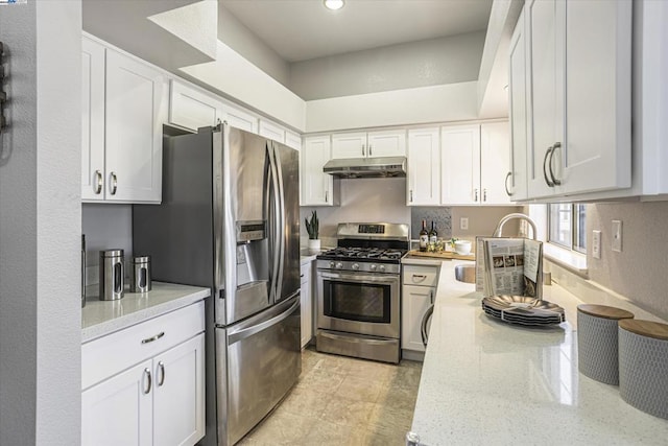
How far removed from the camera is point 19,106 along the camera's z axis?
1.03 meters

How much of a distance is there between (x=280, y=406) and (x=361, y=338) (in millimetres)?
954

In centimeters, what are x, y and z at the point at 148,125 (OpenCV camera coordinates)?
(-103, -54, 185)

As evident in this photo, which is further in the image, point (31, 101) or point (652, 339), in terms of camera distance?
point (31, 101)

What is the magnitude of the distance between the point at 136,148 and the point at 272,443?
1827mm

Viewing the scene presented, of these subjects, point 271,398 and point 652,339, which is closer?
point 652,339

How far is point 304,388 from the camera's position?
99.5 inches

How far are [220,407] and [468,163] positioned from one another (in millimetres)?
2706

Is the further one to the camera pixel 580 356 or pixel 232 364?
pixel 232 364

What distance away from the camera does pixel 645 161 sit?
0.54m

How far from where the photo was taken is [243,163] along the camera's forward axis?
1.90m

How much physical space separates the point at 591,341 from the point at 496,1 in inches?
62.5

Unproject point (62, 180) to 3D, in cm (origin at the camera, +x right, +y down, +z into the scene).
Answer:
(-87, -14, 106)

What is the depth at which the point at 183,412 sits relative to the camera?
168cm

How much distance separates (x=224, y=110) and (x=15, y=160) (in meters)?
1.50

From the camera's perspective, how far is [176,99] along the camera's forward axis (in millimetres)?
2004

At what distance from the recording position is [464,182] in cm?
306

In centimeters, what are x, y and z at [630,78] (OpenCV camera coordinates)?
(50, -24, 56)

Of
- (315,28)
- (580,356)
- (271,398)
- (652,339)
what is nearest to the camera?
(652,339)

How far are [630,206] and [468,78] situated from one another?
2.50 m

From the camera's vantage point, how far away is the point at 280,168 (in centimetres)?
222

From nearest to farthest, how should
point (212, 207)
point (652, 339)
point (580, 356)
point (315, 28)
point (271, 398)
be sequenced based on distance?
point (652, 339) → point (580, 356) → point (212, 207) → point (271, 398) → point (315, 28)

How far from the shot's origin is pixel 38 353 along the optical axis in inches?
39.7
